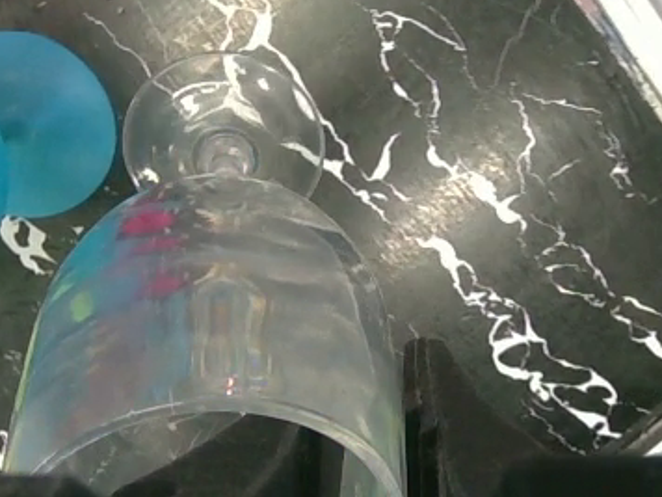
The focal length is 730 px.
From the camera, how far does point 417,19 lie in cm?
30.7

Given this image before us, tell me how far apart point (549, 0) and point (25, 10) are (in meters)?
0.21

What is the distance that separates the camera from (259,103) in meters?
0.30

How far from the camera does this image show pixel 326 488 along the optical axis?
98 mm

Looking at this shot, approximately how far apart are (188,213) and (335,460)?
0.190 ft

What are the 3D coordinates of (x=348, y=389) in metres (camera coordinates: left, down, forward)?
(-0.003, 0.022, 0.113)

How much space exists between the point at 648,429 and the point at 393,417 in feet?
0.95

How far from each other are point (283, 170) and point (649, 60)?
0.17 metres

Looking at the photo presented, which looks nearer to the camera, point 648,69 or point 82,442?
point 82,442

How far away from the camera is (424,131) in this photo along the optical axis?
0.32 meters

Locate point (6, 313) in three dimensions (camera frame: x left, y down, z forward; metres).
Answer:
(0.141, 0.029, 0.336)

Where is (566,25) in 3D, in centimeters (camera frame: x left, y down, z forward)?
(-10.2, -9.7, 30.9)

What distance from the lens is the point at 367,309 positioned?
136 mm

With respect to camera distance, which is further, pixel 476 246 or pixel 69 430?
pixel 476 246

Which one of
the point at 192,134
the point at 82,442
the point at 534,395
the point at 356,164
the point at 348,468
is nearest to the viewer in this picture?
the point at 82,442

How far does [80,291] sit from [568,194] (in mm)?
249

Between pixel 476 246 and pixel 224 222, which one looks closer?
pixel 224 222

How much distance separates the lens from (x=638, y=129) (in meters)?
0.32

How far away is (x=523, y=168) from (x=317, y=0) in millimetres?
114

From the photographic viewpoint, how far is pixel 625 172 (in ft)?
1.07

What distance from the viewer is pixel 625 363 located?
349 mm

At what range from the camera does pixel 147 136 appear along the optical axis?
299 mm

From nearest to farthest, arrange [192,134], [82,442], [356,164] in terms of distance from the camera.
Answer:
1. [82,442]
2. [192,134]
3. [356,164]
